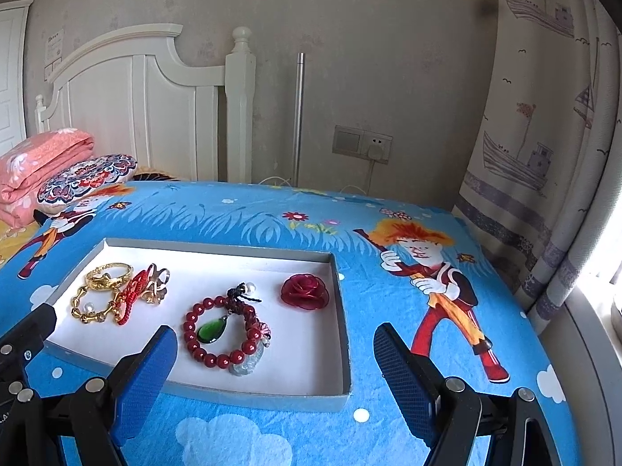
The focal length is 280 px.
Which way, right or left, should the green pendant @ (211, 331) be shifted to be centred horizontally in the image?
Right
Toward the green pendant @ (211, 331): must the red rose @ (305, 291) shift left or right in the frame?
Left
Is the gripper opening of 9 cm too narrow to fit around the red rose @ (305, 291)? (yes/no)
No
